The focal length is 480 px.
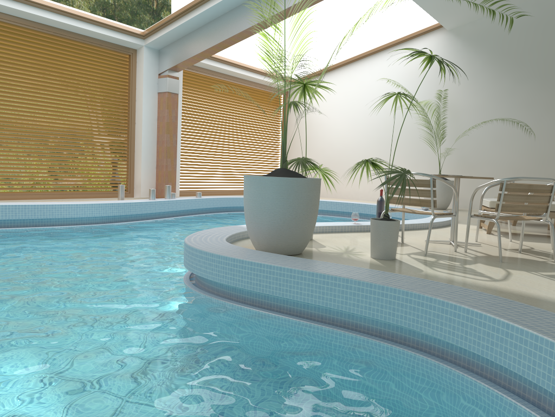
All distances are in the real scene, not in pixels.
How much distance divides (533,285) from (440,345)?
1.10 metres

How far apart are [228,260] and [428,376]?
5.18 ft

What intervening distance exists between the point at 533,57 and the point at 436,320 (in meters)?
9.82

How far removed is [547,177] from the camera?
10190 mm

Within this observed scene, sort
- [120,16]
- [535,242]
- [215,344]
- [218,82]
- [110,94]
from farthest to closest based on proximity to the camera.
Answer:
[120,16] → [218,82] → [110,94] → [535,242] → [215,344]

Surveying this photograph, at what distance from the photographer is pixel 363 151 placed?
12695 millimetres

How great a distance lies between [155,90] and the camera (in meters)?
9.92

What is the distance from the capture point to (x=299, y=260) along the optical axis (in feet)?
10.9

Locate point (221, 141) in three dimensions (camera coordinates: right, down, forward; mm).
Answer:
(-1428, -1707, 12356)

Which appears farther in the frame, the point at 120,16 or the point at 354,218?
the point at 120,16

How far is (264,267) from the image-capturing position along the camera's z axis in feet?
10.5

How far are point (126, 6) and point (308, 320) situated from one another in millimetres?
19590

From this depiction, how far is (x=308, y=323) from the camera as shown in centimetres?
304

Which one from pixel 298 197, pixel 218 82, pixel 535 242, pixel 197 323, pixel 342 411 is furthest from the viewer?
pixel 218 82

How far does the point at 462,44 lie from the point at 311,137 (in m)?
4.53

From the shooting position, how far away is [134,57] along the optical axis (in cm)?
970

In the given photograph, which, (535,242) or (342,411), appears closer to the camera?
(342,411)

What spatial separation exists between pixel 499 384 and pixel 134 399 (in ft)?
5.44

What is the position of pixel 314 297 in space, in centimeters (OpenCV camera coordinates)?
(23, 56, 300)

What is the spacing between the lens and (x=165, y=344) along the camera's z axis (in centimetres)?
258

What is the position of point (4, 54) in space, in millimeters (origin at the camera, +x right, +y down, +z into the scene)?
(-4529, -2559, 7977)

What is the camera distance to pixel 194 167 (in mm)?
11598

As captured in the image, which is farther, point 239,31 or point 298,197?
point 239,31
